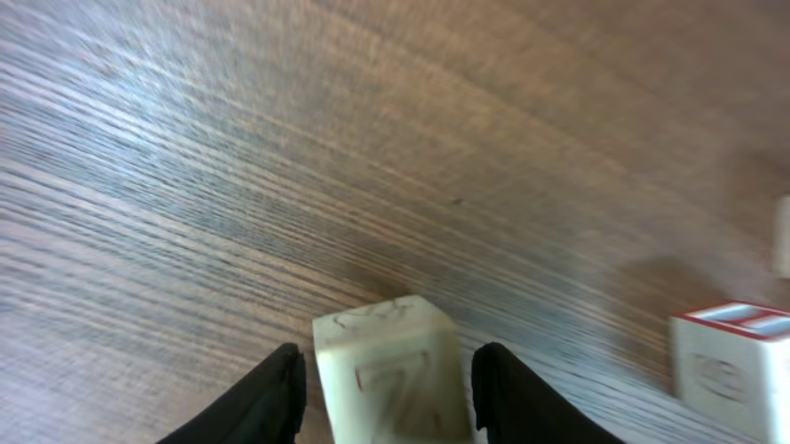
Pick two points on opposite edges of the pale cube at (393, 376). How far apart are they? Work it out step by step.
Real size: about 2.9 cm
Edges: (322, 387), (459, 366)
Apparent size = sqrt((459 - 322)^2 + (387 - 366)^2) = 139 px
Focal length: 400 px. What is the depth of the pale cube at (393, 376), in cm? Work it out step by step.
Distance = focal length * real size / apparent size = 400 * 2.9 / 139 = 8.3 cm
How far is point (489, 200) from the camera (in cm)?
12.2
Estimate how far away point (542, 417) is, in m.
0.06
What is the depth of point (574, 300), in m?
0.13
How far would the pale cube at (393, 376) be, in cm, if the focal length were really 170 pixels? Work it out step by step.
Distance = focal length * real size / apparent size = 170 * 2.9 / 139 = 3.5 cm
